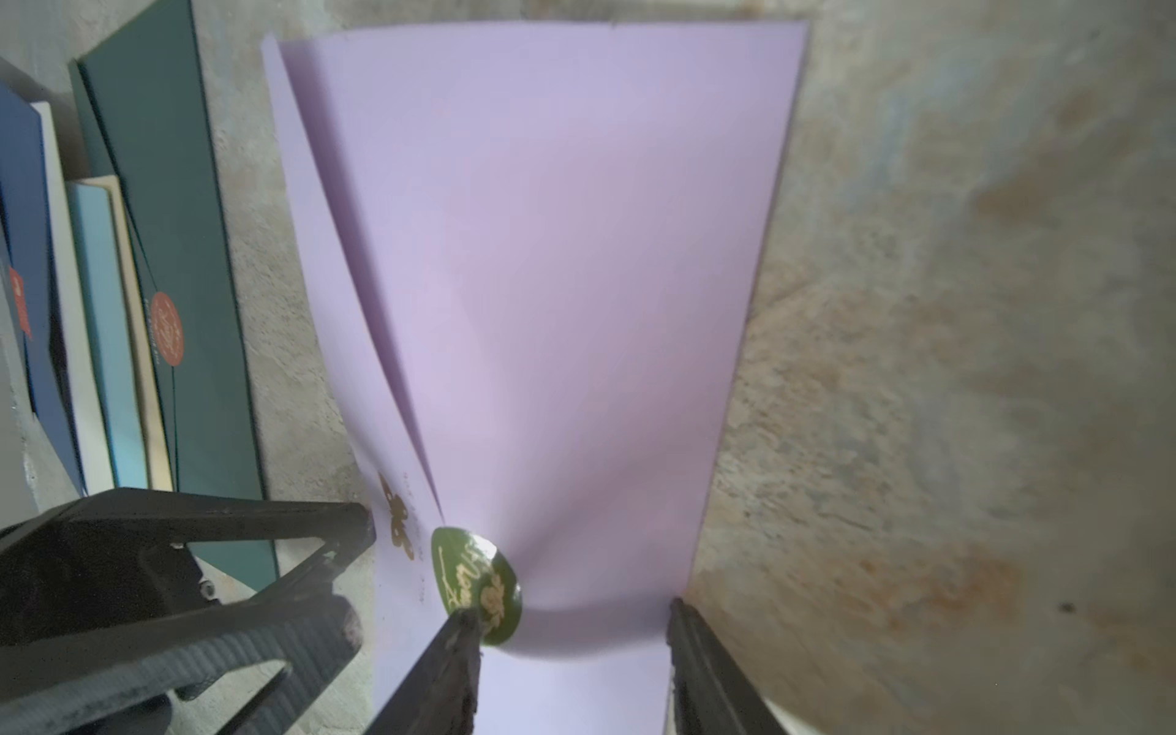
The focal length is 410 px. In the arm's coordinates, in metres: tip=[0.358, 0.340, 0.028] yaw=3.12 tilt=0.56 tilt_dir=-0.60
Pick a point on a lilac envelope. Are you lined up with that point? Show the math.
Lilac envelope: pixel (533, 174)
Where the gripper would land: (592, 597)
Error right in the picture ≈ -0.011 m
Error up in the picture ≈ 0.093 m
Picture right, in the arm's axes = (cos(yaw), sin(yaw)) = (cos(3.12), sin(3.12)) = (-1.000, 0.022)
Picture up, in the arm's axes = (-sin(yaw), cos(yaw)) = (-0.022, -1.000)
Move = error right × picture right + error up × picture up = -0.011 × (-1.000, 0.022) + 0.093 × (-0.022, -1.000) = (0.009, -0.093) m
New position = tip + move = (0.358, 0.340) + (0.009, -0.093) = (0.367, 0.247) m
Length of the move = √(0.009² + (-0.093)²) = 0.093 m
Lined up (within 0.02 m)? 0.093 ≥ 0.02, so no
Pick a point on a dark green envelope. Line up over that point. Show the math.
Dark green envelope: pixel (136, 80)
Where the gripper would land: (592, 597)
Error right in the picture ≈ -0.195 m
Error up in the picture ≈ 0.150 m
Picture right, in the arm's axes = (cos(yaw), sin(yaw)) = (cos(3.12), sin(3.12)) = (-1.000, 0.022)
Picture up, in the arm's axes = (-sin(yaw), cos(yaw)) = (-0.022, -1.000)
Move = error right × picture right + error up × picture up = -0.195 × (-1.000, 0.022) + 0.150 × (-0.022, -1.000) = (0.192, -0.154) m
New position = tip + move = (0.358, 0.340) + (0.192, -0.154) = (0.550, 0.186) m
Length of the move = √(0.192² + (-0.154)²) = 0.246 m
Lined up before moving (within 0.02 m)? 0.246 ≥ 0.02, so no
